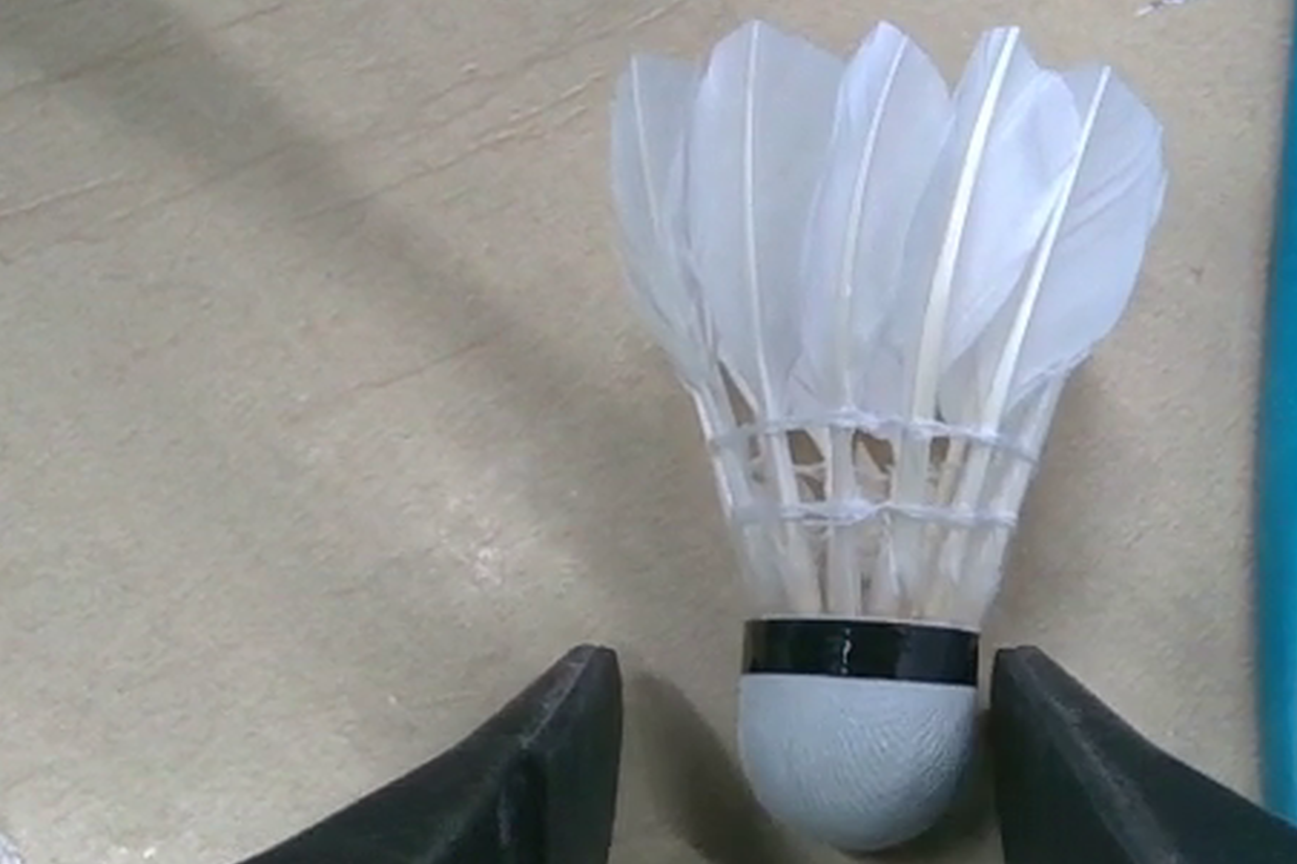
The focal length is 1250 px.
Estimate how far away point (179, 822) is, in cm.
14.8
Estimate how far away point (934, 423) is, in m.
0.12
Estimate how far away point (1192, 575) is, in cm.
15.9
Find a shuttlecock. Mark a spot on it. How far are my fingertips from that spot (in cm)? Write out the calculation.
Where the fingertips would meet: at (804, 673), depth ≈ 15.0 cm
Shuttlecock: at (882, 225), depth ≈ 12.4 cm
Ahead = object depth − fingertip depth = 12.4 − 15.0 = -2.6 cm
Right of the fingertips ≈ 0.8 cm
Down from the fingertips ≈ -4.7 cm
Distance = √(ahead² + right² + down²) = √((-2.6)² + 0.8² + (-4.7)²) = 5.4 cm
